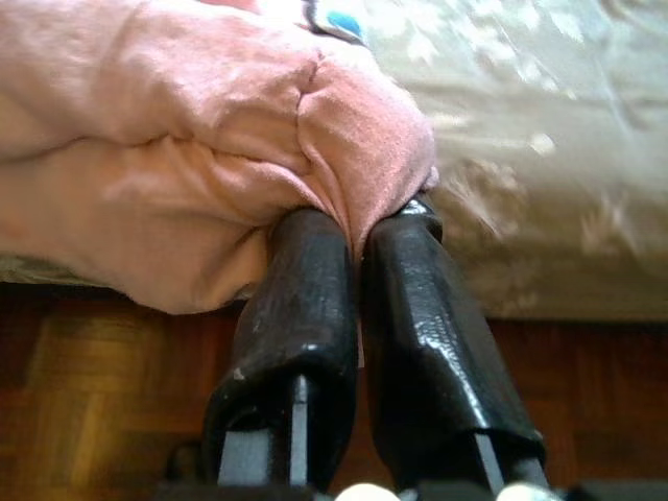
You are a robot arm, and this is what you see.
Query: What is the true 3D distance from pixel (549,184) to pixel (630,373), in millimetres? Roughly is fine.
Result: 675 mm
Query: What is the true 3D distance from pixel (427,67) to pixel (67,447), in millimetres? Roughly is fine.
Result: 735 mm
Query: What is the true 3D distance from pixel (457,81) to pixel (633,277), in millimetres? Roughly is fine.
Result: 305 mm
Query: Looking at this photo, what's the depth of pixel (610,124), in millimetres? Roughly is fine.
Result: 438 mm
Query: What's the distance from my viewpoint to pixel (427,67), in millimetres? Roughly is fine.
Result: 404 mm
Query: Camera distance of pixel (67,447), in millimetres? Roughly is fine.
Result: 640 mm
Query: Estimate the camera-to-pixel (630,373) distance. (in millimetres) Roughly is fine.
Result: 843 mm
